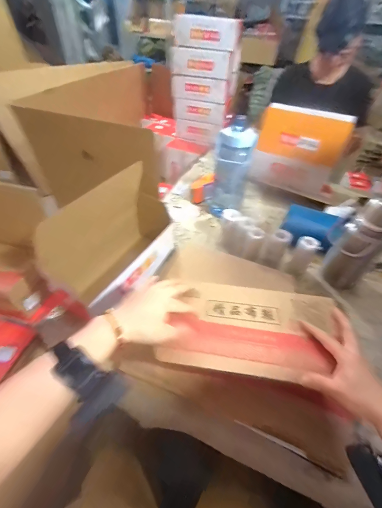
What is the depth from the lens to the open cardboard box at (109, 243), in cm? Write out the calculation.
Edge pixels: (49, 284), (162, 202)
Real size across the view: about 31.2 cm
Size in the image = sqrt((162 - 49)^2 + (284 - 202)^2) = 140 px
Focal length: about 240 px
Distance = focal length * real size / size in the image = 240 * 31.2 / 140 = 53.5 cm
